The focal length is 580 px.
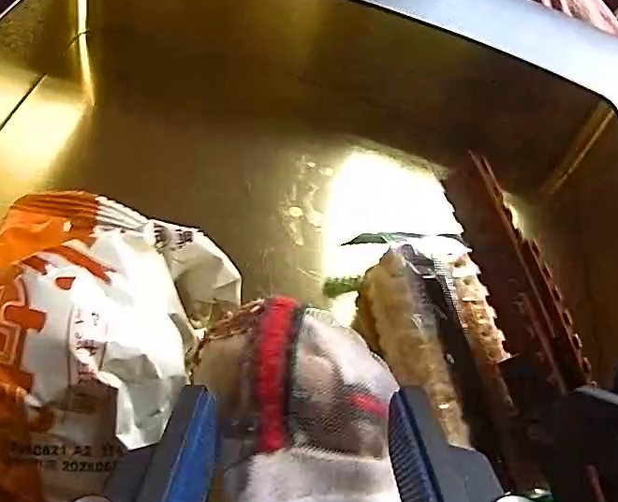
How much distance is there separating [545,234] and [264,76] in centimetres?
15.7

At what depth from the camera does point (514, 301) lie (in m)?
0.158

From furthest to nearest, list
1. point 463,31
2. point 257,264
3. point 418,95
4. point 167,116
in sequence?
point 463,31
point 418,95
point 167,116
point 257,264

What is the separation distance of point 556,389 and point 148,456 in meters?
0.107

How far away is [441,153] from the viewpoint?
0.271 metres

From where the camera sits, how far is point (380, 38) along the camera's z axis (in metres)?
0.252

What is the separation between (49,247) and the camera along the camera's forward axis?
127 millimetres

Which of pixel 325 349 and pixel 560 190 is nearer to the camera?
pixel 325 349

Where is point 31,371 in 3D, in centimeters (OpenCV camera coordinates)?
(-5.6, 2.5, 10.6)

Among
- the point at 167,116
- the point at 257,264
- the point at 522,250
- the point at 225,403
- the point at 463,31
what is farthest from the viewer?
the point at 463,31

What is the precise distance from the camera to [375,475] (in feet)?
0.399

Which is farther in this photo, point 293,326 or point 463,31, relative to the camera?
point 463,31

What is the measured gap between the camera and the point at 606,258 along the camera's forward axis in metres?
0.229

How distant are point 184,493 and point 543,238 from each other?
0.716 ft

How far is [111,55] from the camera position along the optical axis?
263mm

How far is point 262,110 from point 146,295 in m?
0.152

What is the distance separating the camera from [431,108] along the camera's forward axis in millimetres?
276

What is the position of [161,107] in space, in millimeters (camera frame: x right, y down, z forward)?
(-67, -65, 249)

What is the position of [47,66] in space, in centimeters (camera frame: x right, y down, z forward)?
(-12.2, -8.6, 23.9)

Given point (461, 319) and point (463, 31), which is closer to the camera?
point (461, 319)

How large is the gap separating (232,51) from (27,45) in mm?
100

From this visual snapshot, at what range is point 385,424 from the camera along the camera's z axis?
0.422 feet

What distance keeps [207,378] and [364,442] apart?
3.9 centimetres
